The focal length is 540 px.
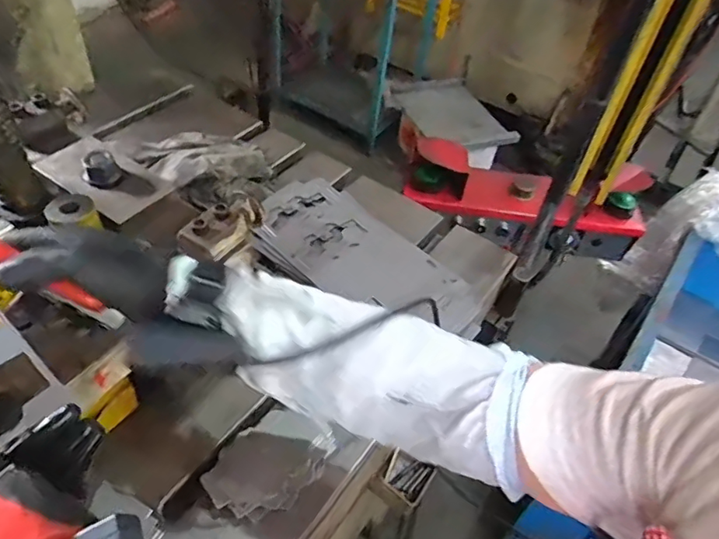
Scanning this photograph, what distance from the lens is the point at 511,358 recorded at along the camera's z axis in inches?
14.35

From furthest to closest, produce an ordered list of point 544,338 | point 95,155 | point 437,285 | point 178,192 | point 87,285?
point 544,338, point 178,192, point 437,285, point 95,155, point 87,285

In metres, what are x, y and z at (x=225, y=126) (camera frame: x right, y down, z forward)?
(-0.266, -0.282, 1.075)

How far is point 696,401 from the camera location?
0.840ft

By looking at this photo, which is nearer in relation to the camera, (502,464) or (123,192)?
(502,464)

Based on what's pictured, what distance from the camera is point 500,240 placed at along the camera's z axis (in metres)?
1.362

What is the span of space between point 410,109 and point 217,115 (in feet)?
5.650

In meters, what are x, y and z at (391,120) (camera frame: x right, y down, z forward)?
(0.163, -0.764, 2.793)

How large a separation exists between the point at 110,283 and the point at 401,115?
251.6 centimetres

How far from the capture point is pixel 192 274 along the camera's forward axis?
1.222ft

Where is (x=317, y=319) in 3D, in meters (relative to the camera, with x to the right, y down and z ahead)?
(-0.029, 0.034, 0.374)

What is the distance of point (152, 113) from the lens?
40.63 inches

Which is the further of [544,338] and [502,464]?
[544,338]

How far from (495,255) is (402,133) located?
210.1 centimetres

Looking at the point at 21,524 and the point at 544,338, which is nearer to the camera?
the point at 21,524

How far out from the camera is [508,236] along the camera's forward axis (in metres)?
1.346

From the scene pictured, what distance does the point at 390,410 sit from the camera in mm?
354

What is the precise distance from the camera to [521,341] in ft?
5.707

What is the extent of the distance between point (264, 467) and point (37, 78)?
76.8cm

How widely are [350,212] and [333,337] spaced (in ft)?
1.313

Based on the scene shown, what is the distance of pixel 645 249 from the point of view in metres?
1.468

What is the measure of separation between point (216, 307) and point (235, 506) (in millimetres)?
249

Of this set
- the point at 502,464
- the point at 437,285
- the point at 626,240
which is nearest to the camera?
the point at 502,464
